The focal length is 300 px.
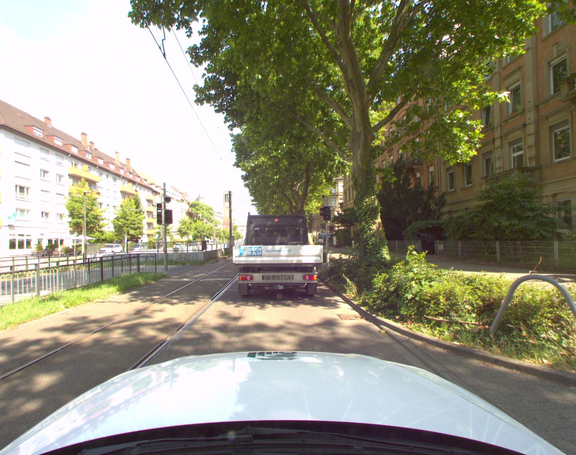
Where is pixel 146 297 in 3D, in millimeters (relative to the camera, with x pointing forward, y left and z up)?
(7954, 3879, -1884)

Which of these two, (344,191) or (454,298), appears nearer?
(454,298)

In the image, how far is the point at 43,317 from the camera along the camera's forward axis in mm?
5743

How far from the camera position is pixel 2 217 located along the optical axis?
1299 inches

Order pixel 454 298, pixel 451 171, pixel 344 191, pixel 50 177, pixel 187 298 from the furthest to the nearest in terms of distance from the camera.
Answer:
pixel 344 191 > pixel 50 177 > pixel 451 171 > pixel 187 298 > pixel 454 298

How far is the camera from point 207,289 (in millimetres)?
9185

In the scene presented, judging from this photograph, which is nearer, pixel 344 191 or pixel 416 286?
pixel 416 286

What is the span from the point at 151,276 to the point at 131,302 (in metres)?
4.46

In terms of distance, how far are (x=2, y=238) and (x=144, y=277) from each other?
35.2 meters

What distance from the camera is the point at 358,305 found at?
6527mm

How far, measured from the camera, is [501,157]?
68.0 ft

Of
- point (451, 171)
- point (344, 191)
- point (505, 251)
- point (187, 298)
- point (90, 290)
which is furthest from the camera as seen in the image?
point (344, 191)

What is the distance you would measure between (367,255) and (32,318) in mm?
8348

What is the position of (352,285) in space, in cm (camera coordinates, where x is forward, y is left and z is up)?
(841, -174, -158)

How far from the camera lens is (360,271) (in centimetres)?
858

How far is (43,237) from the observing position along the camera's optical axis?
36.2m

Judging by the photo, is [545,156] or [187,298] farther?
[545,156]

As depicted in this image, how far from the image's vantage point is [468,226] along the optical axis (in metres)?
15.9

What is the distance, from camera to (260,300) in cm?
701

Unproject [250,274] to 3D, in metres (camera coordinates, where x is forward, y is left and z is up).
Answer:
(7.28, 0.92, -1.14)

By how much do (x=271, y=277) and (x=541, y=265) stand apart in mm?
9800

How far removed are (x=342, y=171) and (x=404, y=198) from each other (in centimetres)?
552

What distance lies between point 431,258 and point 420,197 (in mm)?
10807
